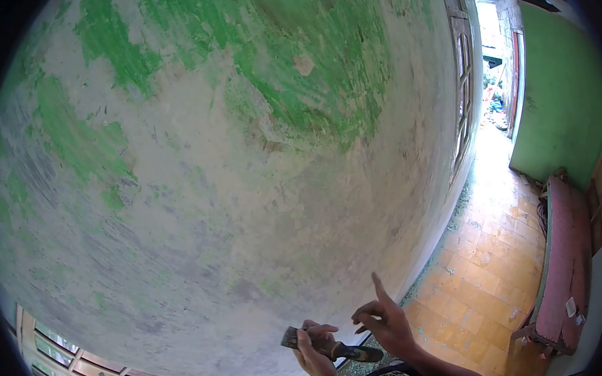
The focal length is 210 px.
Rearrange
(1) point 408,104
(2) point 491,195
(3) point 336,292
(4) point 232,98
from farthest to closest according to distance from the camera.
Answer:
(2) point 491,195 → (3) point 336,292 → (1) point 408,104 → (4) point 232,98

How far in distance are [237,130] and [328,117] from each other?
123mm

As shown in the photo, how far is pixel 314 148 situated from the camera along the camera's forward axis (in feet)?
0.861

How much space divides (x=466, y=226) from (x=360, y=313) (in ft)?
6.819

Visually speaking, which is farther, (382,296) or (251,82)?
(382,296)

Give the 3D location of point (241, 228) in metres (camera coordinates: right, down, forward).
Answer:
(-0.067, 0.045, 0.228)

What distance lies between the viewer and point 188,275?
197 millimetres

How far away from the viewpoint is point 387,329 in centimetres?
26.1

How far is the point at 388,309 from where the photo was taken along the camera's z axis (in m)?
0.288

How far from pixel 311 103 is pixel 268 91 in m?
0.059

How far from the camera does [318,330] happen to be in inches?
10.97

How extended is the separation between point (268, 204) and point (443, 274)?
6.329 ft

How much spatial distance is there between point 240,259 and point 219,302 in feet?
0.240

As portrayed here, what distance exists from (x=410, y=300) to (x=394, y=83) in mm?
1735

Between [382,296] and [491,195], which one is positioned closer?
[382,296]

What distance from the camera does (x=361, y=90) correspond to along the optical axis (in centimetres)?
28.3

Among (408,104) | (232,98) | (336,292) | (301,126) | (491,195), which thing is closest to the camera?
(232,98)

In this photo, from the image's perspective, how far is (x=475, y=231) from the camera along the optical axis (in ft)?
5.150

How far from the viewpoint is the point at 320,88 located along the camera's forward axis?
23.5 cm

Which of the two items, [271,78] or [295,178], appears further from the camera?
[295,178]

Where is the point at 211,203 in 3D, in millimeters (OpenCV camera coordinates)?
(-88, 15, 195)

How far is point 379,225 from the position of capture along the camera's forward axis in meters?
0.483

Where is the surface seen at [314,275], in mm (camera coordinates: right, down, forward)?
(25, 159, 366)
